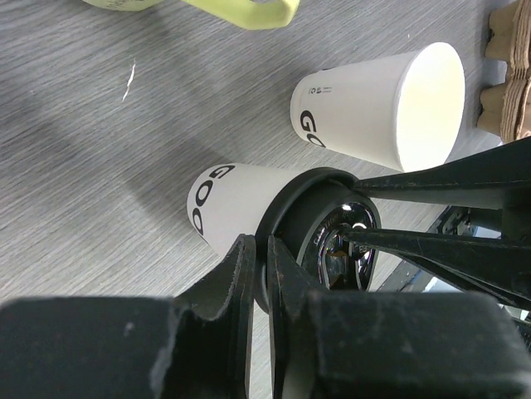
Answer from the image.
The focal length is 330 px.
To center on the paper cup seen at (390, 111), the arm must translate right.
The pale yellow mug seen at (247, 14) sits 11.3 centimeters from the gripper's fingertips.
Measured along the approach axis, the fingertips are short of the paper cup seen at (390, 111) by 8.2 centimeters.
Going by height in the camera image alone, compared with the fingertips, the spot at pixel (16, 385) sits lower.
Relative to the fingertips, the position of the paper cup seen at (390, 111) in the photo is higher.
